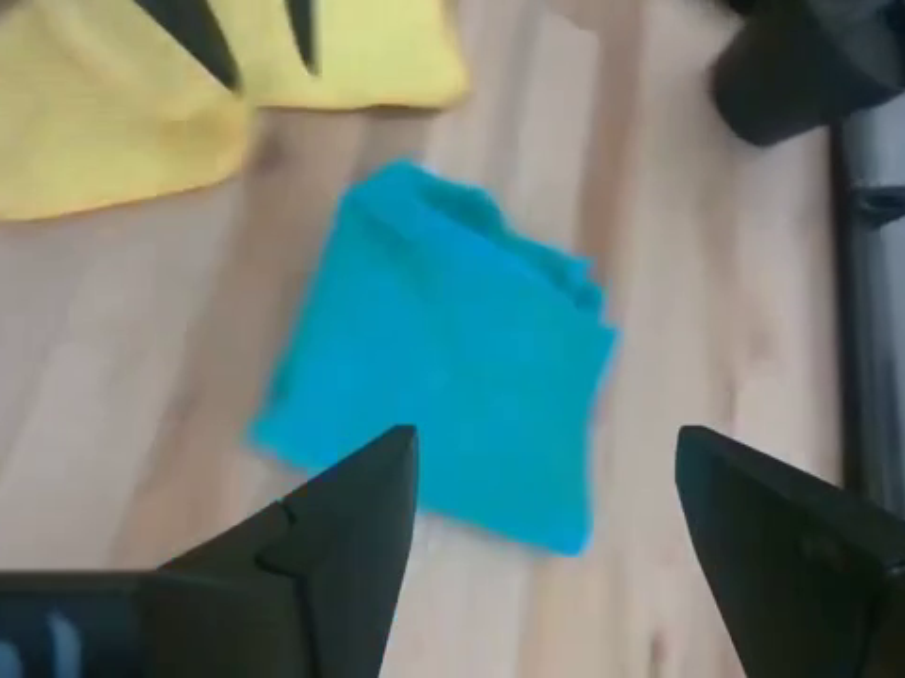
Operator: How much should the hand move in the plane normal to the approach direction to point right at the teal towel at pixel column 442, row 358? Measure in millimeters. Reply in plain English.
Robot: The alignment correction needed for the teal towel at pixel column 442, row 358 in the tool frame is 33 millimeters to the left and 49 millimeters down.
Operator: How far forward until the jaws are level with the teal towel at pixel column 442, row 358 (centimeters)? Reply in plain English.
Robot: In the gripper's forward direction, the gap from the tips to the teal towel at pixel column 442, row 358 measures 17 centimeters.
